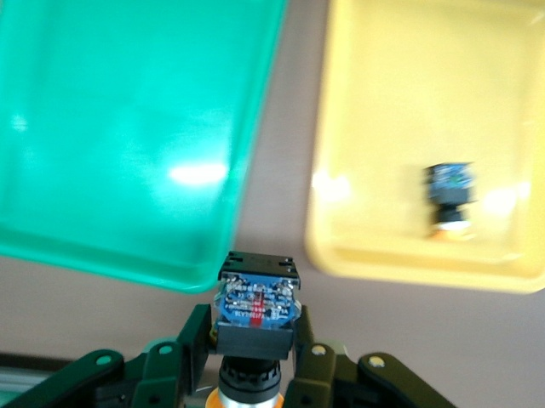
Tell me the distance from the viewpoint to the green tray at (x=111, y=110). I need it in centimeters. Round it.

33 centimeters.

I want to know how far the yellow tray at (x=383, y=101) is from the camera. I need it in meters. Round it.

0.35 meters.

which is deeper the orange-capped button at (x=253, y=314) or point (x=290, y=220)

Point (x=290, y=220).

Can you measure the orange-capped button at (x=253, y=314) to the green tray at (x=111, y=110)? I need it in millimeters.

286 millimeters.

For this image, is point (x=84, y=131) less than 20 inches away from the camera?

Yes.

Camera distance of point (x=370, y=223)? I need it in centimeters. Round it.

35 centimeters.

